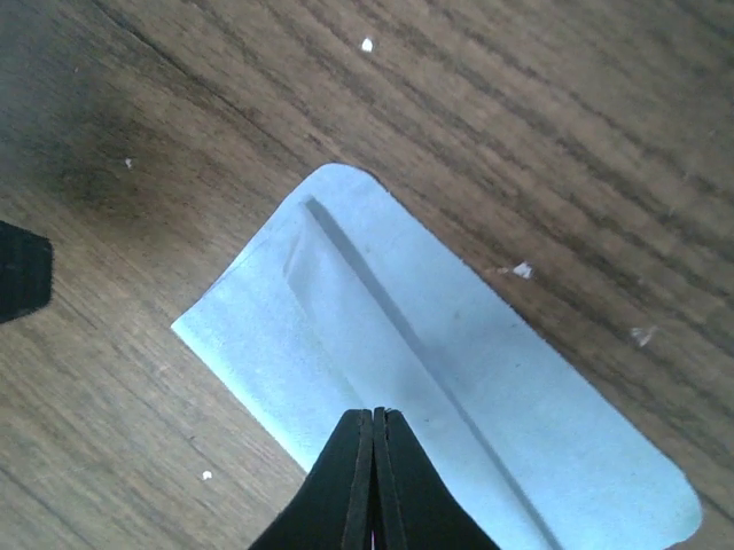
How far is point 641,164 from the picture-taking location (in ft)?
0.349

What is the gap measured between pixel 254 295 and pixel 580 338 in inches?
3.41

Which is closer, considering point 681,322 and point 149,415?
point 681,322

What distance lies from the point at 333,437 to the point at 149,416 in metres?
0.082

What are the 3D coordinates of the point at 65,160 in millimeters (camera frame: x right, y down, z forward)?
(-85, -33, 127)

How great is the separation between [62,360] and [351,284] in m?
0.093

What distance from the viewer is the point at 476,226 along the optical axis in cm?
11.3

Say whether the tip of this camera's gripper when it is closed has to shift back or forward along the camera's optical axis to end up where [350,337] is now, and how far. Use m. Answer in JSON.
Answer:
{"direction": "forward", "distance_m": 0.025}

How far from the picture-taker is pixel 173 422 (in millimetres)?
132

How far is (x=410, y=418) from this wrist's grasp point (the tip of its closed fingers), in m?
0.028

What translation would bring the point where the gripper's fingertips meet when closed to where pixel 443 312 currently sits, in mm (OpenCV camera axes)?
(19, -25, 21)

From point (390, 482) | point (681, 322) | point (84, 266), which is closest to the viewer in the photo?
point (390, 482)

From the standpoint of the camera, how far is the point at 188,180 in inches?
4.81

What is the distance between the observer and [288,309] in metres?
0.122

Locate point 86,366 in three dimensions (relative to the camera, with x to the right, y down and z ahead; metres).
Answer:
(-0.084, 0.028, 0.134)

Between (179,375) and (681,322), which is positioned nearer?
(681,322)

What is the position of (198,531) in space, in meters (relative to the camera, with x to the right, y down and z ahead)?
(-0.051, 0.079, 0.136)

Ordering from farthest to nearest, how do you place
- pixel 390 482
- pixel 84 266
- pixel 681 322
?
pixel 84 266
pixel 681 322
pixel 390 482

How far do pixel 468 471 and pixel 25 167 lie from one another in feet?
0.499

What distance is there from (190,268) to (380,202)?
0.056 m

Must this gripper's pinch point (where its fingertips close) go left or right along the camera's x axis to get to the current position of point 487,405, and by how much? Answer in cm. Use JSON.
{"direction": "right", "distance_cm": 3.1}

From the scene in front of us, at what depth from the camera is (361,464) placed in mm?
71

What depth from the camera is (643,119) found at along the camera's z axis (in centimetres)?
10.5

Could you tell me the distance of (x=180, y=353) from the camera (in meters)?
0.129

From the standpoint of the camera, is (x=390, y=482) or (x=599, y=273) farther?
(x=599, y=273)

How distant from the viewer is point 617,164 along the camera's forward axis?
107 mm

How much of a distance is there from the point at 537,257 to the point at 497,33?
0.055 metres
